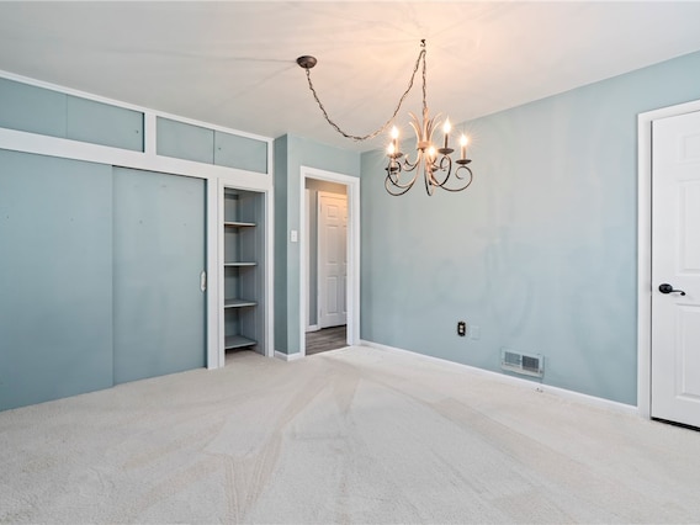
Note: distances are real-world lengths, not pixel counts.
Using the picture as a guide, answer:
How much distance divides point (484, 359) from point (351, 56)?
2846 millimetres

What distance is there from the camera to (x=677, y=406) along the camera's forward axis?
8.81 feet

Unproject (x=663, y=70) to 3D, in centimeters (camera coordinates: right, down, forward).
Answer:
(215, -131, 274)

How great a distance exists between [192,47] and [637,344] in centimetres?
365

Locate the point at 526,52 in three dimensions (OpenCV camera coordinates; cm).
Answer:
(114, -136, 255)

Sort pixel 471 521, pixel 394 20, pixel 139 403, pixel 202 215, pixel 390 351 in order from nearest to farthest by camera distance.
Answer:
pixel 471 521, pixel 394 20, pixel 139 403, pixel 202 215, pixel 390 351

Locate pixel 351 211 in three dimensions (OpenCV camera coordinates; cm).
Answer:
(2, -65, 488)

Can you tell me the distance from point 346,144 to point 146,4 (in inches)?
107

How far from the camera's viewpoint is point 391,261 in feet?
14.9

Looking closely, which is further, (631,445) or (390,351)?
(390,351)

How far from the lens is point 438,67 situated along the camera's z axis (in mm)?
2712

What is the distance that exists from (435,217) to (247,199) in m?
2.23

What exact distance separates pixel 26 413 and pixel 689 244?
4.70m

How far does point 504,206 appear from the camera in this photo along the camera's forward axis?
356 cm

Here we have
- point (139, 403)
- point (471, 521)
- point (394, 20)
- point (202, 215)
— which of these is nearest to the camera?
point (471, 521)

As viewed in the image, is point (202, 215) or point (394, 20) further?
point (202, 215)

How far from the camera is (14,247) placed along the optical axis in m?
2.71

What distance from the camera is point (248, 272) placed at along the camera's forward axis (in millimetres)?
4651

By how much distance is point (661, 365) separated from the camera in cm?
276

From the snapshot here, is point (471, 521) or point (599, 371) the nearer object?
point (471, 521)

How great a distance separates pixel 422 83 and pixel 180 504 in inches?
119

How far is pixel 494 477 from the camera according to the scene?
2018 millimetres

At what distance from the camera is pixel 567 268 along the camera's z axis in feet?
10.5
